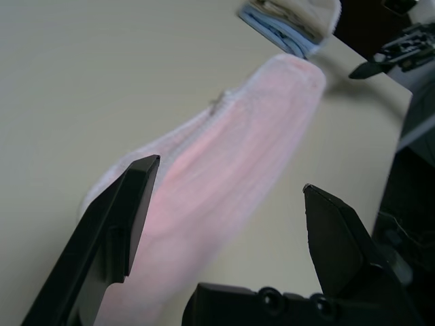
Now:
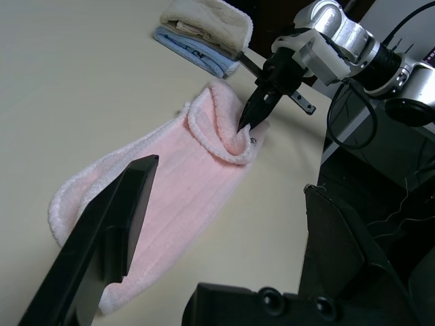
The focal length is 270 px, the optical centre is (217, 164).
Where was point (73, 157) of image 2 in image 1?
[175, 121]
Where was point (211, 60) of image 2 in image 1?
[293, 41]
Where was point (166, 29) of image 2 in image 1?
[253, 8]
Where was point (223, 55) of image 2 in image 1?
[306, 37]
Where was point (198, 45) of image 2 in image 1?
[282, 26]
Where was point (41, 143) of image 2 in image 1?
[151, 106]
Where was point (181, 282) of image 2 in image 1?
[257, 240]
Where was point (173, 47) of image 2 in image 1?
[257, 26]
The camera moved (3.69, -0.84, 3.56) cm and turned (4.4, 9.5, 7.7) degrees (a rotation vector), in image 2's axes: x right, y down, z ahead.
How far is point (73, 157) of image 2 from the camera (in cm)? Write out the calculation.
Match in image 1: (175, 121)
Lens distortion: small
Corrected for the turn = (175, 121) rotated by (-4.4, -9.5, -7.7) degrees = (124, 150)
Disparity in x = 124 - 73 = 51 px
Pixels from centre = 124 - 217 = -93 px
Depth = (focal length · move right - pixels from centre · move ahead) / disparity = (270 · 3.69 - (-93) · 3.56) / 51 = (996.3 - (-331.08)) / 51 = 1327.38 / 51 = 26.0 cm
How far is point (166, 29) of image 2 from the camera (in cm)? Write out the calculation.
Match in image 1: (253, 8)
Lens distortion: small
Corrected for the turn = (253, 8) rotated by (-4.4, -9.5, -7.7) degrees = (189, 34)
Disparity in x = 189 - 166 = 23 px
Pixels from centre = 189 - 217 = -28 px
Depth = (focal length · move right - pixels from centre · move ahead) / disparity = (270 · 3.69 - (-28) · 3.56) / 23 = (996.3 - (-99.68)) / 23 = 1095.98 / 23 = 47.7 cm
